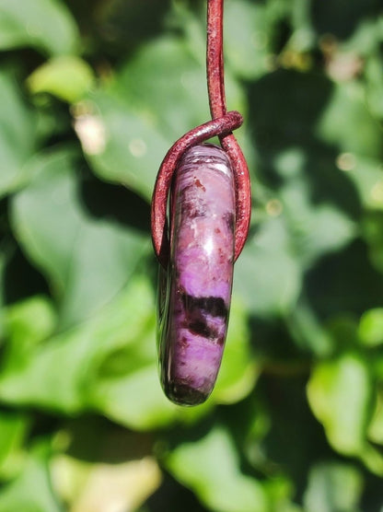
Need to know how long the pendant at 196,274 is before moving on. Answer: 31 mm
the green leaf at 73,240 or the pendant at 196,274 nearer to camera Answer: the pendant
